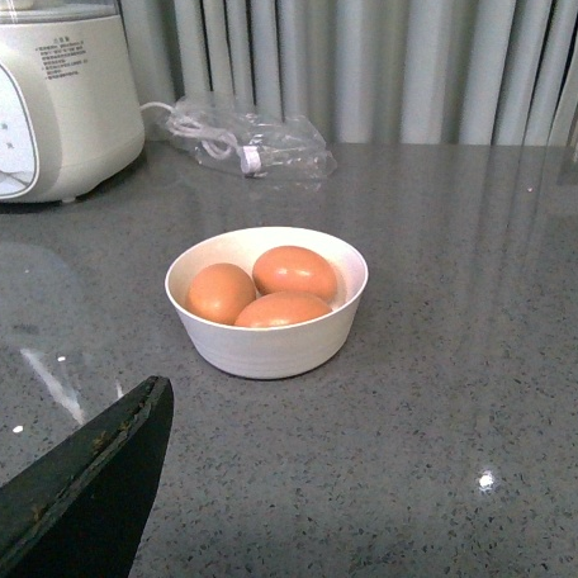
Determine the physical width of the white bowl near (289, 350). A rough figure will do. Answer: 11 centimeters.
